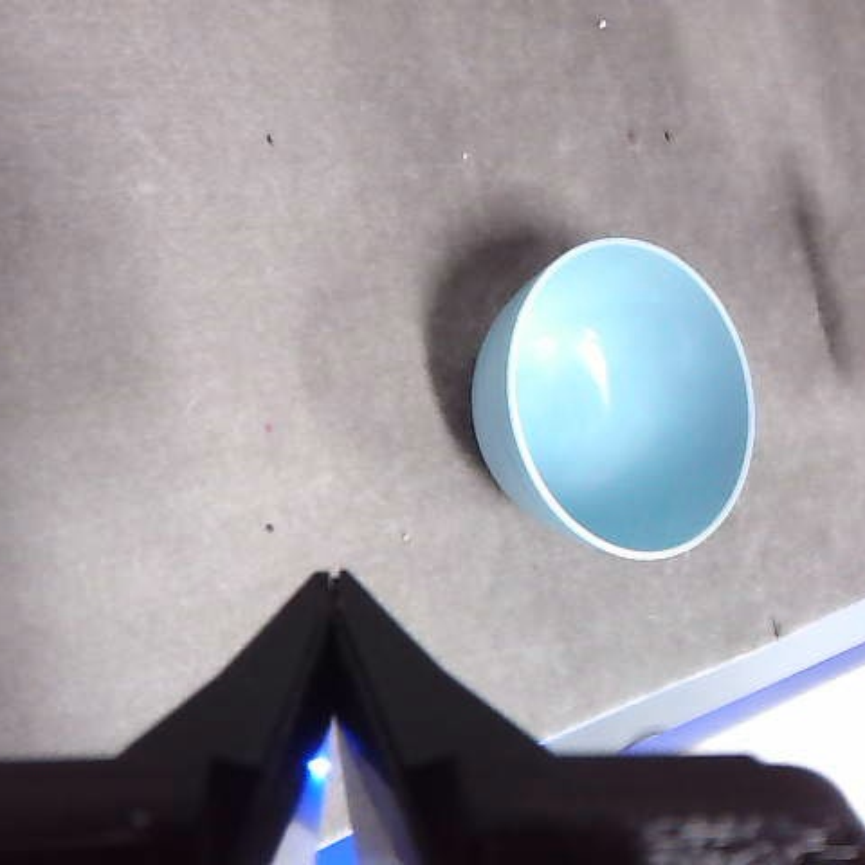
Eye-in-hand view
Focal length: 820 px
A gripper closing on the blue bowl at column 615, row 395 needs an opening of about 11.8 centimeters.
In this image, the depth of the blue bowl at column 615, row 395 is roughly 36.6 centimeters.
